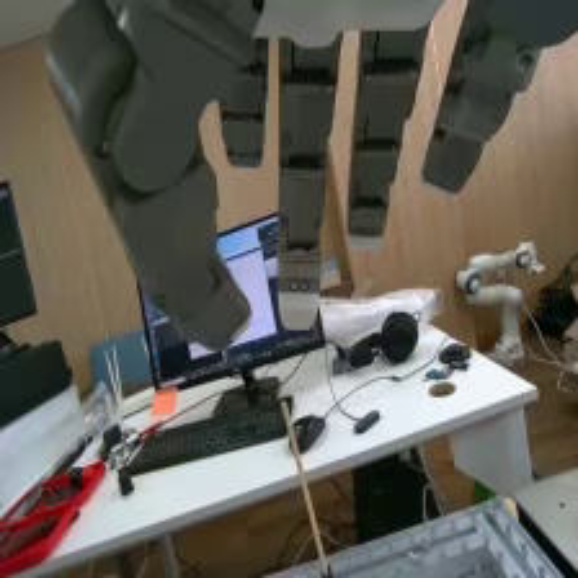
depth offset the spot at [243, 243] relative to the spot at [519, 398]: 356 millimetres.
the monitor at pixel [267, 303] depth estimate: 1055 millimetres.
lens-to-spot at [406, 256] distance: 2586 millimetres.
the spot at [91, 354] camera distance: 2534 millimetres.
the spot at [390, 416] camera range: 781 millimetres.
